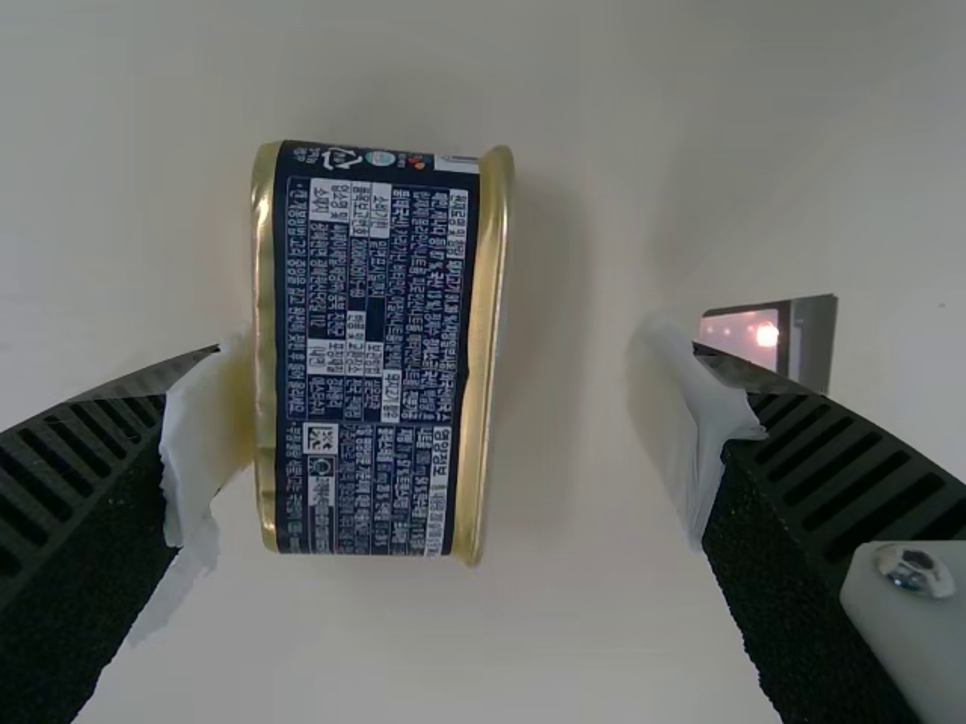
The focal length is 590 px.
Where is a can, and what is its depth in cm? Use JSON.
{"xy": [381, 245], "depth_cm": 10.7}
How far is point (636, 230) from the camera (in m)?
0.173
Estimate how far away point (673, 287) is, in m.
0.180
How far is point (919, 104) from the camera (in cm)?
17.9
